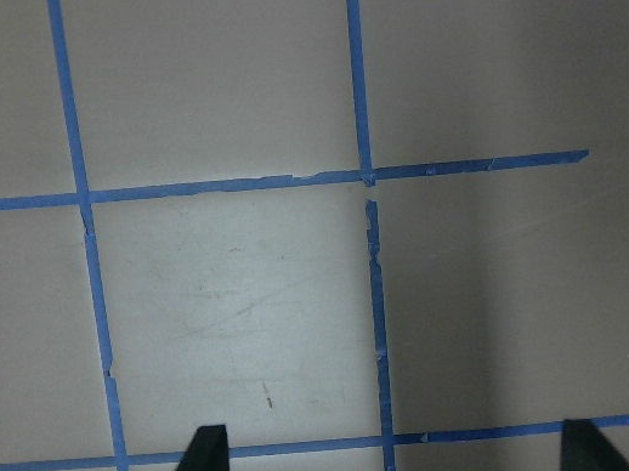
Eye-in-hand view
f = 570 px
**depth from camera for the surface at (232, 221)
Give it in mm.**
approximately 490 mm

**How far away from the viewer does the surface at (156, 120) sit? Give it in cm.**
approximately 48.0 cm

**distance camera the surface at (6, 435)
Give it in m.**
approximately 0.534 m

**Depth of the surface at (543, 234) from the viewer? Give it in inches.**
approximately 18.7 in

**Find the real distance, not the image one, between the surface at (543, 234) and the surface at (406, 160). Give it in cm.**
approximately 13.4 cm

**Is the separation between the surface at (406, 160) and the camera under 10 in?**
no

